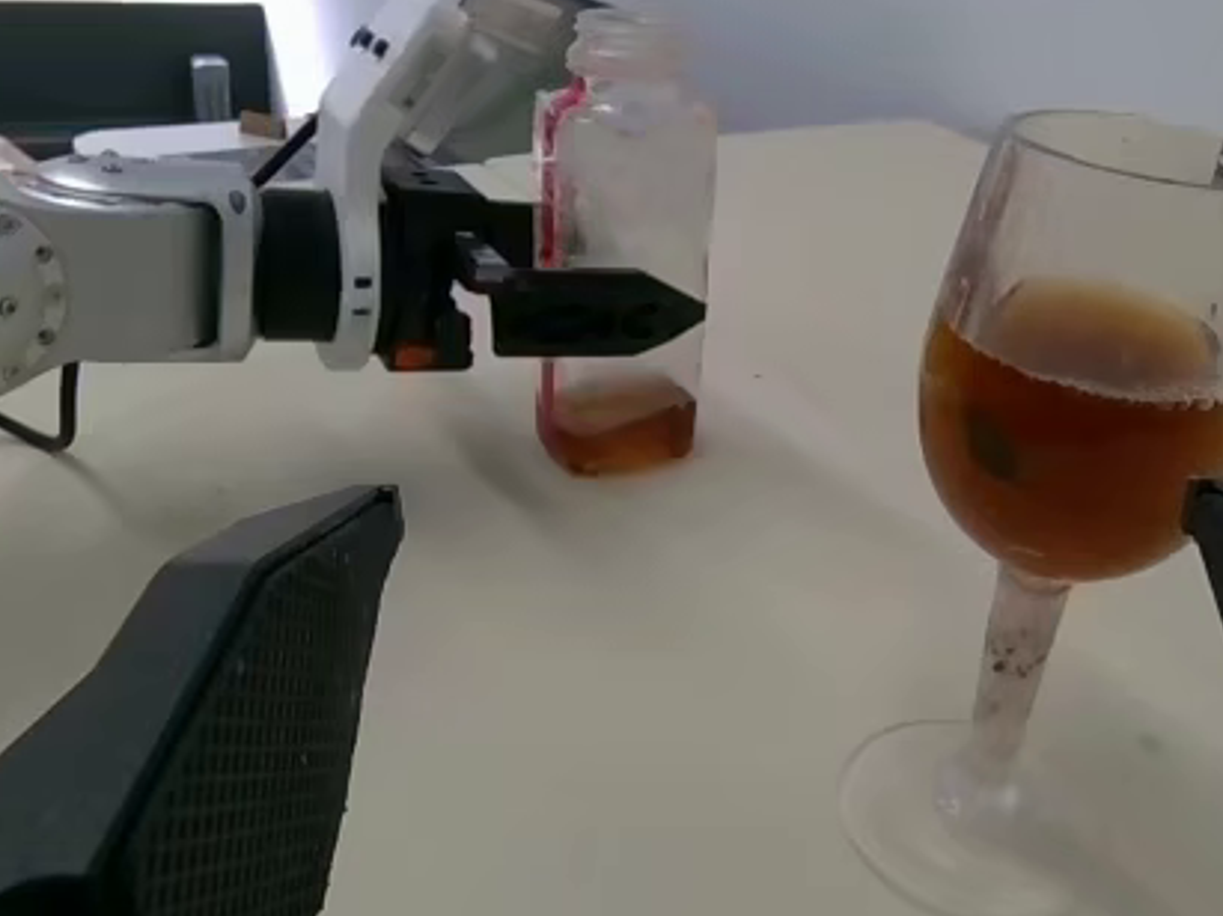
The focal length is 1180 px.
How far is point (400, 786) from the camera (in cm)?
30.6
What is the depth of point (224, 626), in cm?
7.1
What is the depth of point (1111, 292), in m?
0.22
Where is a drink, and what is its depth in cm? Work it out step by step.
Location: (1066, 426)
Edge pixels: (970, 532), (1170, 307)
Apparent span = √((1170 - 970)² + (532 - 307)²) = 301 px
Physical span ≈ 6.3 cm
Depth = focal length · physical span / apparent span = 1180 · 6.3 / 301 = 24.7 cm
